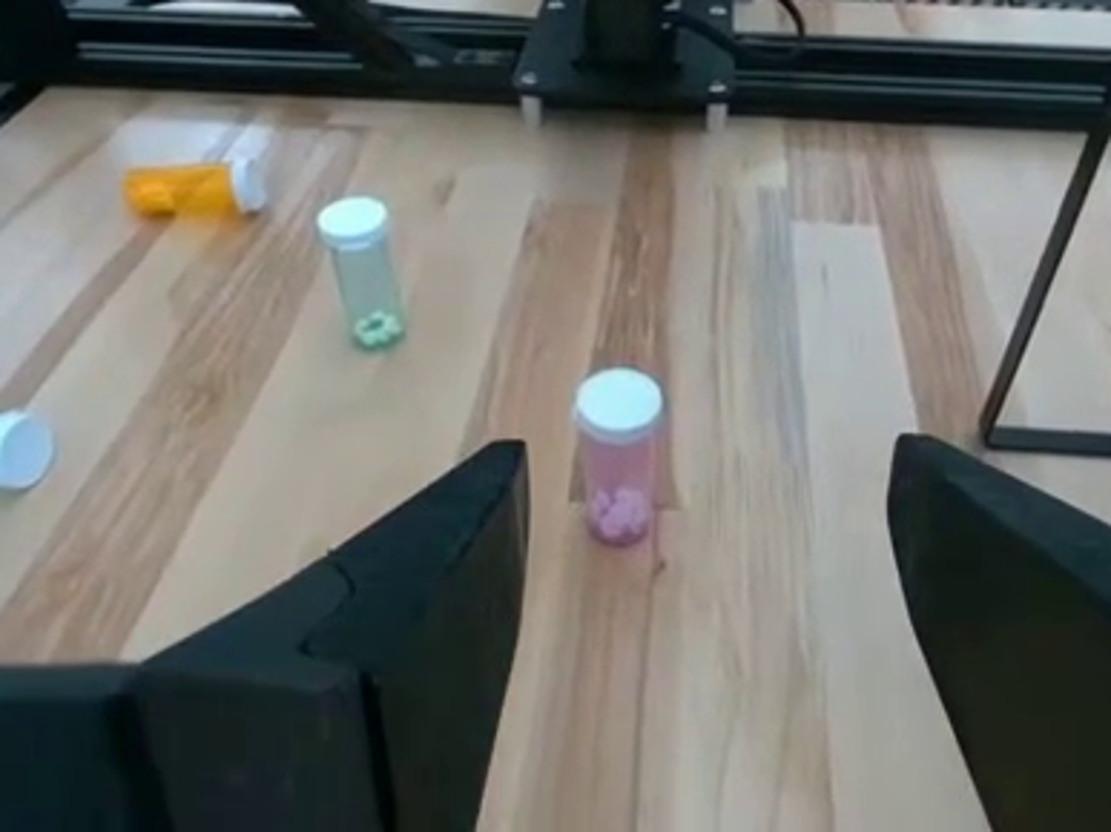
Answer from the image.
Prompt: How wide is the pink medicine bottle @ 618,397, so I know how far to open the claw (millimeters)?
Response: 24 millimeters

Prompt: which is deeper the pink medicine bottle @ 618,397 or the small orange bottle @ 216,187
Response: The small orange bottle

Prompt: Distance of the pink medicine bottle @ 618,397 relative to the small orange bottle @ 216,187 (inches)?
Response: 11.0 inches

